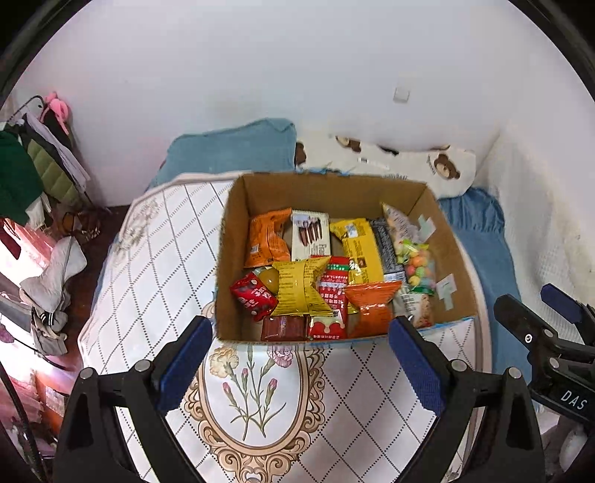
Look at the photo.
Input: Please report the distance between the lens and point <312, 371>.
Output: 11.4 inches
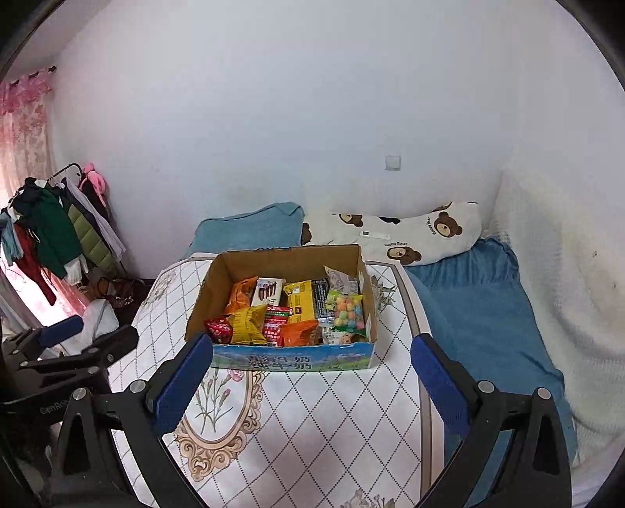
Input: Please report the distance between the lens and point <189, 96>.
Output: 37.2 inches
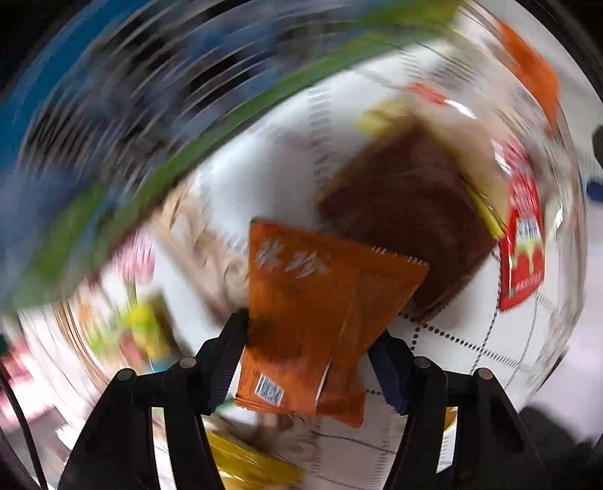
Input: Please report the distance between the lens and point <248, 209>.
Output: 4.4 inches
